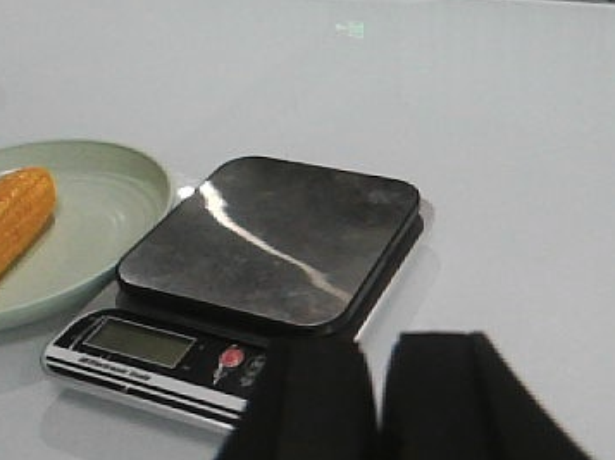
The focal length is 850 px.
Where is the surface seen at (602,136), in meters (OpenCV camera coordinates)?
(0.218, -0.069, 0.615)

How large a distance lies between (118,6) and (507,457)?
3.110 feet

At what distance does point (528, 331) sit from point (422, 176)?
0.565 ft

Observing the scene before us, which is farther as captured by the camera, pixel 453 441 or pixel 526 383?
pixel 526 383

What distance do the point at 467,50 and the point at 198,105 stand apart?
0.254 meters

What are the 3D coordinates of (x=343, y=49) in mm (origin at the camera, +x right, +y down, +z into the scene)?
(34, -173, 801)

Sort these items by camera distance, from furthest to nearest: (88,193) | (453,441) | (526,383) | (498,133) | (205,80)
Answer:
(205,80) > (498,133) > (88,193) > (526,383) > (453,441)

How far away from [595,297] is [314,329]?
16.5cm

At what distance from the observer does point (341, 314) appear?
0.418m

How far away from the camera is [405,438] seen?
0.293 ft

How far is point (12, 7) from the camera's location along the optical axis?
38.67 inches

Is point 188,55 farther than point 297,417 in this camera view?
Yes

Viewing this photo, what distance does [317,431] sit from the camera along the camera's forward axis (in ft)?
0.303

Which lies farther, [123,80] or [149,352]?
[123,80]

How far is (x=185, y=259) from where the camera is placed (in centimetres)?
46.8

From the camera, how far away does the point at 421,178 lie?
0.588m

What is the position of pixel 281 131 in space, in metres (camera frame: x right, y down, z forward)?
(-0.020, -0.078, 0.668)

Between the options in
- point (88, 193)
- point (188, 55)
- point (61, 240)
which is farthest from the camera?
point (188, 55)

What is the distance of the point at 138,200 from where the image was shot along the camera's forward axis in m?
0.573

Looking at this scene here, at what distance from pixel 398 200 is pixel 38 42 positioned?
53.8 cm

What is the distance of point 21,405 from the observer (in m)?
0.443

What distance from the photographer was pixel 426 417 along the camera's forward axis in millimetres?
92

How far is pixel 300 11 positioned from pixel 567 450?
0.855 metres
